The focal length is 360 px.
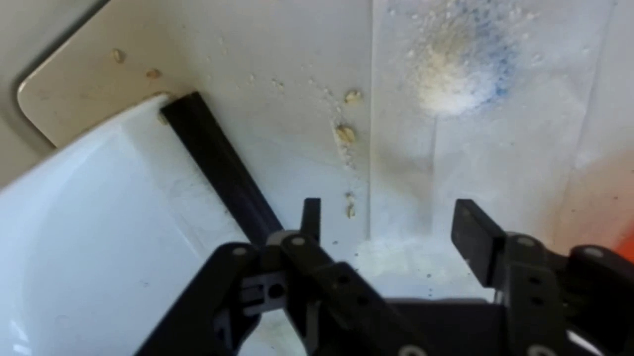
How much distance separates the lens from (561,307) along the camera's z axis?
0.086 m

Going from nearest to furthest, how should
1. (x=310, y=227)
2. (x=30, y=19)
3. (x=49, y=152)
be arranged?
1. (x=310, y=227)
2. (x=30, y=19)
3. (x=49, y=152)

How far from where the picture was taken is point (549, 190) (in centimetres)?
18.2

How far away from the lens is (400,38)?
157 mm

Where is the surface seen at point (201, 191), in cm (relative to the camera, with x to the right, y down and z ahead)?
(-5.9, 0.6, 18.1)

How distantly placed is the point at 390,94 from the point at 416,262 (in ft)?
0.312

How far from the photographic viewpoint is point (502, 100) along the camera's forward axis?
0.541ft

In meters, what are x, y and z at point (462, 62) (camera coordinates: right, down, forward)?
(0.062, -0.052, 0.159)

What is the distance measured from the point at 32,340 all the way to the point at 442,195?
25.6 cm

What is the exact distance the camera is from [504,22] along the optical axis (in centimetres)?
15.3

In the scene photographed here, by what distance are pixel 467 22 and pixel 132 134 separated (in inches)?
6.19

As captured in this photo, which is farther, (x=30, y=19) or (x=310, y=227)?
(x=30, y=19)

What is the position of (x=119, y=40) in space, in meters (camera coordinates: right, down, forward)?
(-0.090, -0.063, 0.163)

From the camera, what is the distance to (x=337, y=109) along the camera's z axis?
16.9 cm

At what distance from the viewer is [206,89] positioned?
0.168 metres

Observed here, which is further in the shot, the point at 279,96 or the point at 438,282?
the point at 438,282

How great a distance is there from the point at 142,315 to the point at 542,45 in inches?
9.99

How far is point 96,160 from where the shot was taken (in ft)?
0.581

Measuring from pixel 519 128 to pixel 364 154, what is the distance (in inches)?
2.86

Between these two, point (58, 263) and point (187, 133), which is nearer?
point (187, 133)

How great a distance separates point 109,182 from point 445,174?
0.550 feet

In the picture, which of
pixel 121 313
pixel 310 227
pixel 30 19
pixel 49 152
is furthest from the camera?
pixel 121 313

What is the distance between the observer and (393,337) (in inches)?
2.87
